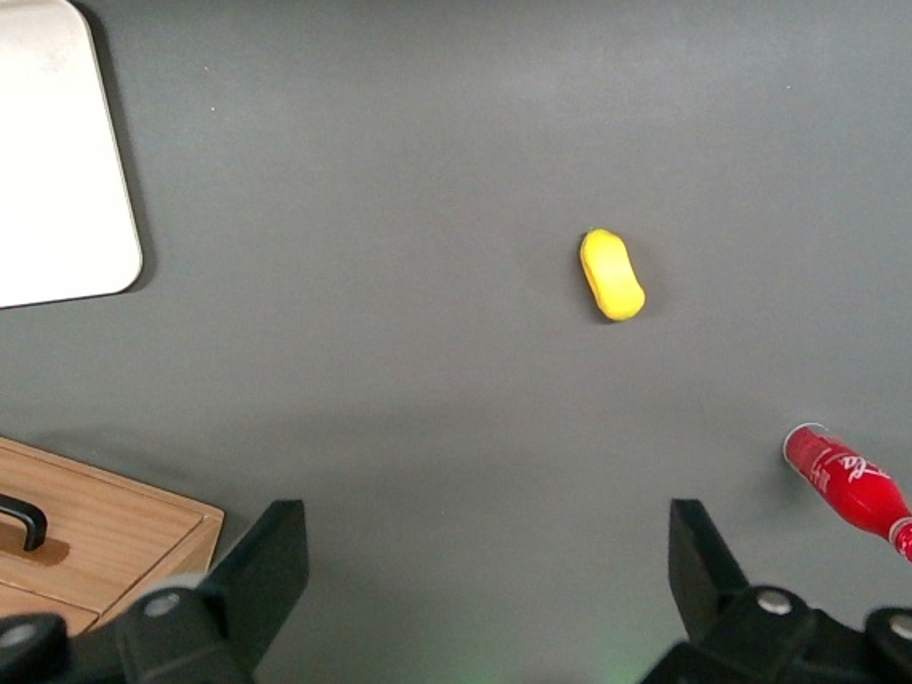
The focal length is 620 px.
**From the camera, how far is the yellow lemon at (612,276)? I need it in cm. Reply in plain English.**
From the lens, the yellow lemon at (612,276) is about 54.1 cm away.

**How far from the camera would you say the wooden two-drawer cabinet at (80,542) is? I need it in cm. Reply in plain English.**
The depth of the wooden two-drawer cabinet at (80,542) is 50.4 cm.

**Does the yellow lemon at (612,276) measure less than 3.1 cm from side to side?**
No.

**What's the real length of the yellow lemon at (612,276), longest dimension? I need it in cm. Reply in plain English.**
The estimated length of the yellow lemon at (612,276) is 8.6 cm.

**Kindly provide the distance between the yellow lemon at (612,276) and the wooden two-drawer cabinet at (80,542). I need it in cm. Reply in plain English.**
The distance of the yellow lemon at (612,276) from the wooden two-drawer cabinet at (80,542) is about 49.6 cm.

